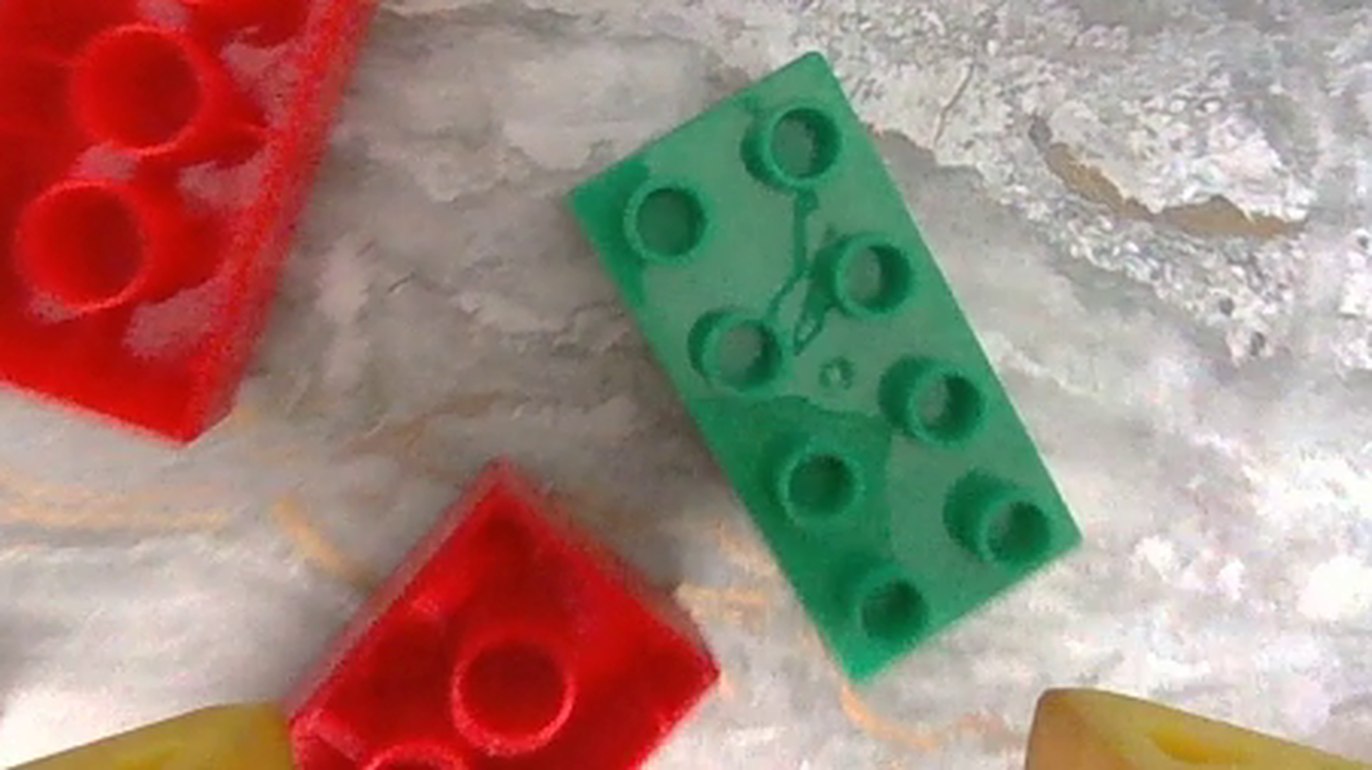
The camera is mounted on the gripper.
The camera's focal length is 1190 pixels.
If a vertical line swept across the image from left to right, which would it hit last: the green brick @ [822, 360] or the upturned red brick @ [473, 707]?
the green brick
Which way, right or left in the camera view, would the green brick @ [822, 360] need to slide to close the horizontal gap with the upturned red brick @ [473, 707]?
left
